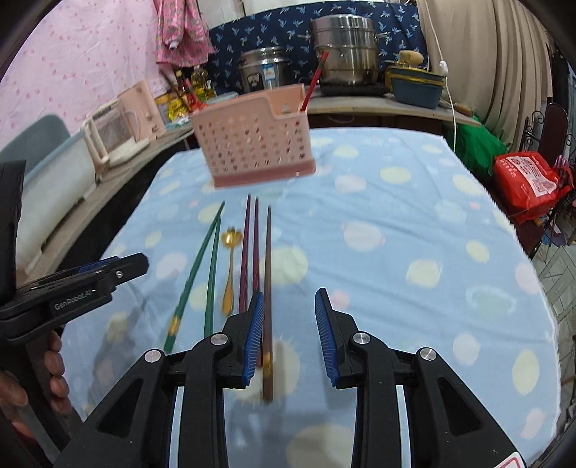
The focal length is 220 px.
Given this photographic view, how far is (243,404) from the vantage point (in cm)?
13.9

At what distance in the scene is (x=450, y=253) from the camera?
20.0cm

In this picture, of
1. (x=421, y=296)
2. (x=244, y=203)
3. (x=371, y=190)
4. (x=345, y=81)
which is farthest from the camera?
(x=345, y=81)

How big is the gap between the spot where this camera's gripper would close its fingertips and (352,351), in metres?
0.061

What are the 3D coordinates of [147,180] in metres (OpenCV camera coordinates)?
(-0.480, -0.206, 0.621)

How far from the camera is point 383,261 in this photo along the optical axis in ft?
0.697

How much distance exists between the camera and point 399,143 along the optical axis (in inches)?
16.06

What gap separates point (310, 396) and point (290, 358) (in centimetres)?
3.7

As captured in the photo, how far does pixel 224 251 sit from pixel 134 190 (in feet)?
1.949

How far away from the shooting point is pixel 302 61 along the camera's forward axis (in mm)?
927

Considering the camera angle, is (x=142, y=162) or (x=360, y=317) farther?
(x=142, y=162)

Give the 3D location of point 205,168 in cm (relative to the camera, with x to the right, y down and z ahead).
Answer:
(-19.5, -17.0, 47.0)

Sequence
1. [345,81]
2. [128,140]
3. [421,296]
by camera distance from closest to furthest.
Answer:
[421,296]
[128,140]
[345,81]

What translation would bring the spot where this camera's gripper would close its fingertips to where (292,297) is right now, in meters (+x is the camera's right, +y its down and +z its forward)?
(0.002, 0.015, 0.075)

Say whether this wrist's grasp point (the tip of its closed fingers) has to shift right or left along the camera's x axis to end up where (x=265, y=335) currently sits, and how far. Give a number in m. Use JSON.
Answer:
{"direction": "left", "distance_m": 0.021}

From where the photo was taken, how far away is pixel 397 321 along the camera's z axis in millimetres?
166

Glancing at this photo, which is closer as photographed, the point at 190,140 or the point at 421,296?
the point at 421,296

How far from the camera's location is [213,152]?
0.336 meters

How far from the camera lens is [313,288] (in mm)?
207

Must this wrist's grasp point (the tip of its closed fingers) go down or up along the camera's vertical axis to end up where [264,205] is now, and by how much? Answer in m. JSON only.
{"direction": "up", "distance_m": 0.089}

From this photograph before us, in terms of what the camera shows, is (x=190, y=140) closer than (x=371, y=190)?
No

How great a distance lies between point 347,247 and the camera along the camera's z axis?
0.234 meters

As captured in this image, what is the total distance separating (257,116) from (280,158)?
0.081m

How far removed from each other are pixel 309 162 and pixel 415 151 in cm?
23.4

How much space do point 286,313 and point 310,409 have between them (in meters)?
0.089

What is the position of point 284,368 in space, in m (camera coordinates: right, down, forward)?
(-0.004, 0.100, 0.158)

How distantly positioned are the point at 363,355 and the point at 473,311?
170 millimetres
